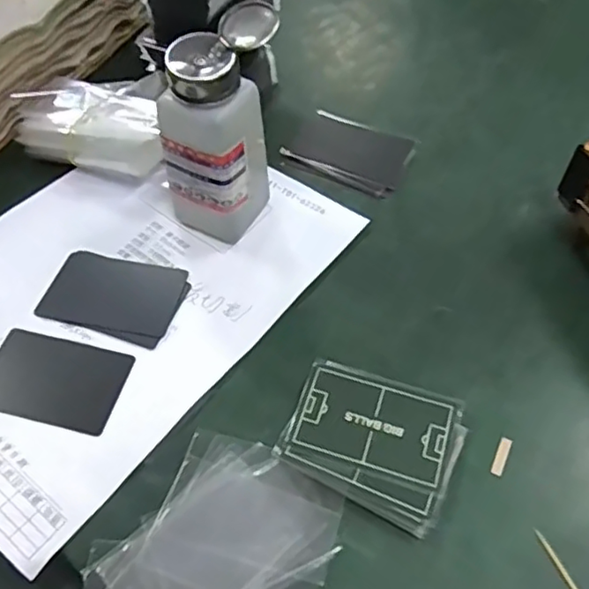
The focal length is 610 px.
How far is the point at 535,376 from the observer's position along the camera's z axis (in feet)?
1.207

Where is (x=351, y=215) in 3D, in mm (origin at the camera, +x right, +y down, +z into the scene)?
(41, -56, 438)

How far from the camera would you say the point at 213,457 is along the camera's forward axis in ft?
1.109

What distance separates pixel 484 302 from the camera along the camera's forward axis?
0.397 meters

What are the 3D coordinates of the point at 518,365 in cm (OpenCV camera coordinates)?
(13.6, 4.3, 37.3)

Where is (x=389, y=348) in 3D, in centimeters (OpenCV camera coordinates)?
(5.8, 3.3, 37.8)

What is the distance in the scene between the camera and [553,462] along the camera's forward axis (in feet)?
1.099

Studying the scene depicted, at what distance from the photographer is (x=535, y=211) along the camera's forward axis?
0.431m

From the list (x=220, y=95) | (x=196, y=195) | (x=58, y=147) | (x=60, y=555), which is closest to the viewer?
(x=60, y=555)

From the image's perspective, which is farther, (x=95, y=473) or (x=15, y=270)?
(x=15, y=270)

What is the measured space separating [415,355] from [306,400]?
76 mm

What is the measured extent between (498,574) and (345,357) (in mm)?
140

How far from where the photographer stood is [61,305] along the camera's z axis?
402 millimetres

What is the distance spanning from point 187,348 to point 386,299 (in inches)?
5.15

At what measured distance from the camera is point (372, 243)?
42.4cm

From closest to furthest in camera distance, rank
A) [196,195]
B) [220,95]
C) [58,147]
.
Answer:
[220,95], [196,195], [58,147]

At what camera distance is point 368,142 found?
490 millimetres

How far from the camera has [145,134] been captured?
444mm

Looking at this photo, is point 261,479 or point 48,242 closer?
point 261,479

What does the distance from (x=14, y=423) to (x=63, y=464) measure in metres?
0.041

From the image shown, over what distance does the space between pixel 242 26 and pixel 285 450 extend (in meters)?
0.239

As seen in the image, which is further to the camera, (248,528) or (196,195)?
(196,195)

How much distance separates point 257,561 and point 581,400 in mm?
205
